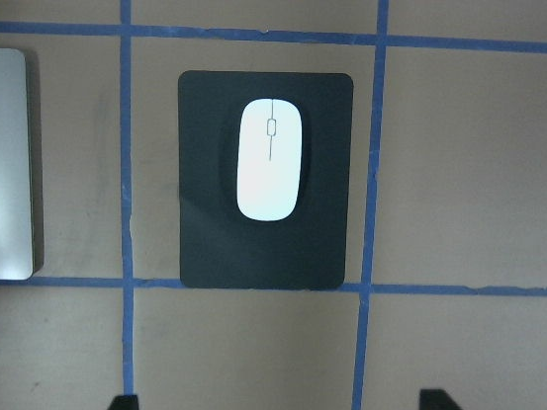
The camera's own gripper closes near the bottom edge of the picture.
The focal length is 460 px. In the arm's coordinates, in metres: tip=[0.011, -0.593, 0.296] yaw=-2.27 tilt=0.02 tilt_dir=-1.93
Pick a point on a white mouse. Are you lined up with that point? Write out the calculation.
White mouse: pixel (270, 140)
Going straight down, the gripper lands at: (250, 269)
Gap right in the image ≈ 0.021 m
Gap up in the image ≈ 0.123 m
Image right, in the arm's axes = (cos(yaw), sin(yaw)) = (cos(-2.27), sin(-2.27)) = (-0.644, -0.765)
Image up, in the arm's axes = (-sin(yaw), cos(yaw)) = (0.765, -0.644)
Move = gap right × image right + gap up × image up = 0.021 × (-0.644, -0.765) + 0.123 × (0.765, -0.644) = (0.081, -0.095) m
New position = tip + move = (0.011, -0.593) + (0.081, -0.095) = (0.092, -0.688) m
Length of the move = √(0.081² + (-0.095)²) = 0.125 m
Lined up (within 0.02 m)? 0.125 ≥ 0.02, so no
